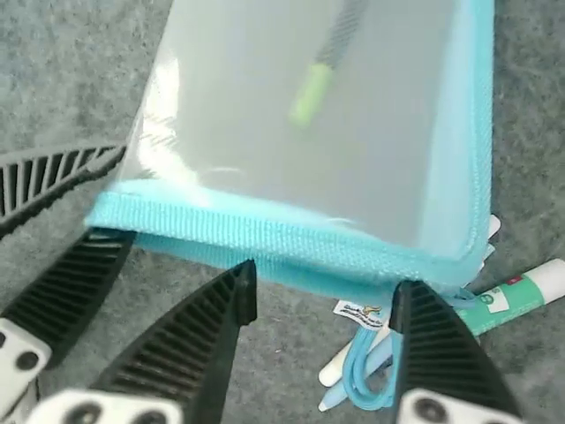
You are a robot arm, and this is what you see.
Input: 20 centimetres: is the spot at (207, 339) farther than that from the camera?
Output: No
Input: 40 centimetres: is the glue stick near (516, 296) farther than that from the camera?
Output: No
Input: 10 centimetres: is the spot at (135, 41) farther than that from the camera?
Output: Yes
Input: 40 centimetres: is the spot at (294, 388) farther than that from the camera?
Output: No
Input: 13 centimetres: is the spot at (498, 102) farther than that from the camera?
Output: Yes
Input: Estimate the true distance between the glue stick near (516, 296) and the spot at (524, 299). Tell me briefly.
Output: Estimated: 0.5 centimetres.
Input: Depth reading at the spot at (355, 264)? Tell me briefly.
Output: About 13.1 centimetres from the camera.
